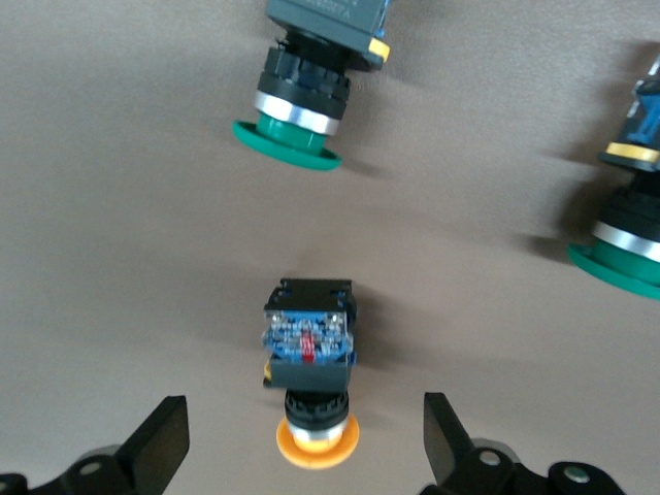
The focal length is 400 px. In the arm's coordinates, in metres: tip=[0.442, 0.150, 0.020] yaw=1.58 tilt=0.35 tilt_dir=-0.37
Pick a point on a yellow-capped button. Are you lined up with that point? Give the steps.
Yellow-capped button: at (308, 345)
Spot straight below the gripper: (310, 394)
Offset right in the image ≈ 0.000 m
Offset up in the image ≈ 0.025 m
Image right, in the arm's axes = (cos(yaw), sin(yaw)) = (cos(1.58), sin(1.58)) = (-0.009, 1.000)
Image up, in the arm's axes = (-sin(yaw), cos(yaw)) = (-1.000, -0.009)
Move = offset right * image right + offset up * image up = 0.000 * (-0.009, 1.000) + 0.025 * (-1.000, -0.009) = (-0.025, 0.000) m
Goal = tip + move = (0.442, 0.150) + (-0.025, 0.000) = (0.417, 0.150) m
Length of the move = sqrt((-0.025)^2 + 0.000^2) = 0.025 m
Lined up (within 0.02 m)? 0.025 >= 0.02, so no
